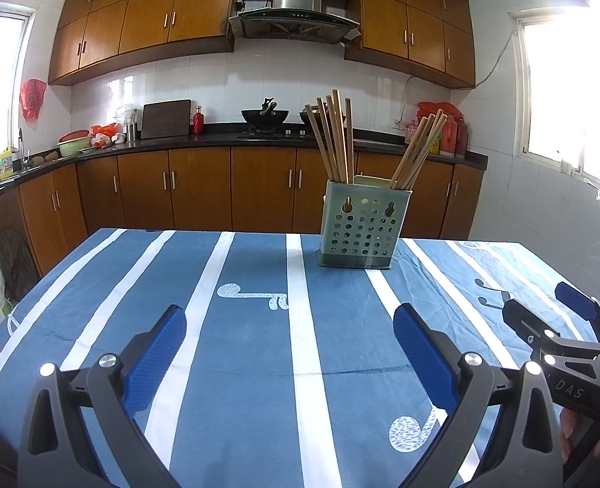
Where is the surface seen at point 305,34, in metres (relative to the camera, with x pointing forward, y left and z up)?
(1.399, -0.057, 1.562)

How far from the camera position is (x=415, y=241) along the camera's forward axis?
55.1 cm

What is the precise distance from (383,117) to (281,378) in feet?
7.283

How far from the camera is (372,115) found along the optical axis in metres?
1.896

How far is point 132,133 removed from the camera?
5.178ft

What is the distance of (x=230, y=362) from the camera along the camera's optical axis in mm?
237

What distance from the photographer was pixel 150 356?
0.229 feet

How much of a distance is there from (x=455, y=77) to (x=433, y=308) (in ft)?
7.089

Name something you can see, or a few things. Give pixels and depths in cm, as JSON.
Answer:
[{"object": "holder", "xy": [363, 226], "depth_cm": 38.7}]

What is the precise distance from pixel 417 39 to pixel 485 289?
1.968 metres

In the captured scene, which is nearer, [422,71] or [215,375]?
[215,375]

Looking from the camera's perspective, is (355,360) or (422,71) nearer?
(355,360)

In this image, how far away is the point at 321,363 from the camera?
0.246 metres

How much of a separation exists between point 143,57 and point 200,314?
82.01 inches

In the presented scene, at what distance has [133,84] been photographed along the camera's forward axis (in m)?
1.463

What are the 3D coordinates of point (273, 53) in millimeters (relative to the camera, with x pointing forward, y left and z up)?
(1569, 193, 1499)

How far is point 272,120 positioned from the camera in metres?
1.480

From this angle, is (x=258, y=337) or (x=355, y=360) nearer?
(x=355, y=360)
